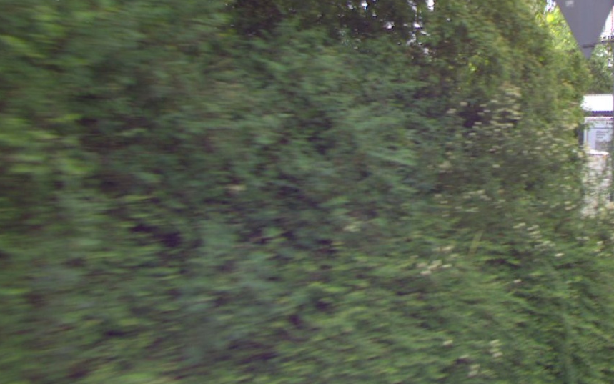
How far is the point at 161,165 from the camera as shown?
3709mm

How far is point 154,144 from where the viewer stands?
388 cm

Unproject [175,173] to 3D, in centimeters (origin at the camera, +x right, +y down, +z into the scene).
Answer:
(-64, -9, 365)

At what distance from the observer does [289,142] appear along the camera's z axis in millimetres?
4418

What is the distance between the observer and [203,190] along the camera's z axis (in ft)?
13.0

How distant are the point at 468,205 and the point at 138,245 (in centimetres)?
236

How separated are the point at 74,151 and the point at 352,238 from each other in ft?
5.12

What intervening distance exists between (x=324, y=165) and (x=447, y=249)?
95 centimetres

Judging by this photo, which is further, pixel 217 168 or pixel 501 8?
pixel 501 8

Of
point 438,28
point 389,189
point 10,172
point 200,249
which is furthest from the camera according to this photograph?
point 438,28

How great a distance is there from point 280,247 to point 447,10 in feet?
12.9

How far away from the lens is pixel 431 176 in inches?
207

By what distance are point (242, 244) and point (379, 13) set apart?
4874 mm

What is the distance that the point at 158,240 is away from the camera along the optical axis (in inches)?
138

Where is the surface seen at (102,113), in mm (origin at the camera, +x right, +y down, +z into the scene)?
(-955, -364, 3500)

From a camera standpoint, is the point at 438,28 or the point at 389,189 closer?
the point at 389,189

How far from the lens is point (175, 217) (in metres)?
3.58

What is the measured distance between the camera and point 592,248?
507cm

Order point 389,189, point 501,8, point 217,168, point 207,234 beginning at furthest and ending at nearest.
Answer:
point 501,8 → point 389,189 → point 217,168 → point 207,234

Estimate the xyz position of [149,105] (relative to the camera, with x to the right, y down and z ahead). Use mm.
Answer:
(-856, -463, 4046)

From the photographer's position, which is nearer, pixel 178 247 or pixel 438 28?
pixel 178 247

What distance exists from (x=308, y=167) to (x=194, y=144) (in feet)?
2.46

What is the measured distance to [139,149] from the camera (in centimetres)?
388
